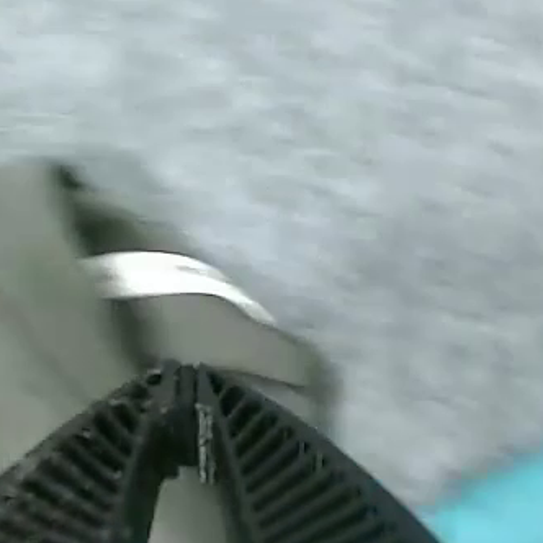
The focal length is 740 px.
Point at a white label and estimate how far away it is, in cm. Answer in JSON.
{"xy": [130, 275], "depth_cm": 16.6}
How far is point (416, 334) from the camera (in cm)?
18.1
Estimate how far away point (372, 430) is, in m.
0.184
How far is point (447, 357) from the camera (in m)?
0.182
